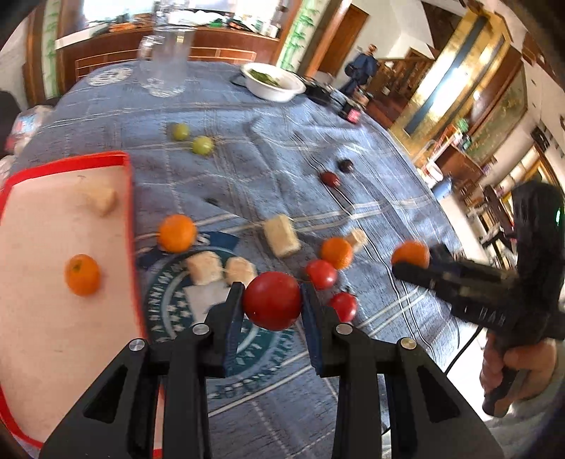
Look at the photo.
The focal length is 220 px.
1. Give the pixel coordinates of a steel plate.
This photo doesn't show any steel plate.
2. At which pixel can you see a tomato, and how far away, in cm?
272,300, 11 cm
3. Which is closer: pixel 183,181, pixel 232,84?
It's pixel 183,181.
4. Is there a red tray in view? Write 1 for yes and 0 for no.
1
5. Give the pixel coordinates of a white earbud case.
I can't tell, because I don't see any white earbud case.
